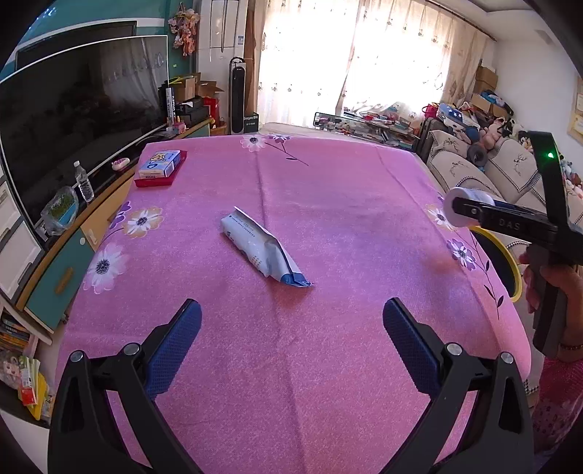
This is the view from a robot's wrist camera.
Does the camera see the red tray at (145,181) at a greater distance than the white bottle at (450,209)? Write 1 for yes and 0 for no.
1
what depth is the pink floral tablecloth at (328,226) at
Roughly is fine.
28 centimeters
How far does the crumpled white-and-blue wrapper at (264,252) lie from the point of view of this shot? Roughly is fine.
22 centimeters
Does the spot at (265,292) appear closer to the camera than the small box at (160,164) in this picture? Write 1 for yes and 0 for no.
1
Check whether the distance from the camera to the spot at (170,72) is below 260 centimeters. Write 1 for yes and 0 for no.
1
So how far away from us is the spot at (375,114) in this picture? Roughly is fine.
230 centimeters
